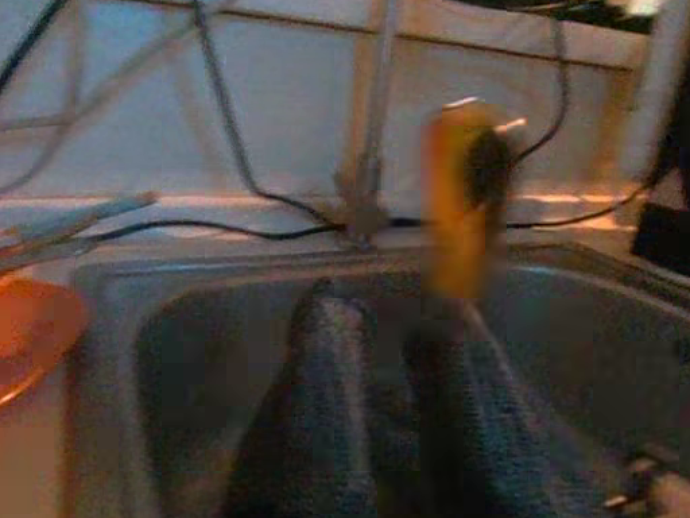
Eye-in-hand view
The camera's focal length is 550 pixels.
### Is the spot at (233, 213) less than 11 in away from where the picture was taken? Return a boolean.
false

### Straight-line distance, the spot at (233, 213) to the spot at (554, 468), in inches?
I'd say 19.3 in.

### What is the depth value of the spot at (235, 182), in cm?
About 52.8 cm.

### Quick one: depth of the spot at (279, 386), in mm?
It's about 72 mm away.

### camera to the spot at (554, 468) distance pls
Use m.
It's 0.060 m away.

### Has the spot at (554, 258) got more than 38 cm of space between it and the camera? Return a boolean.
true

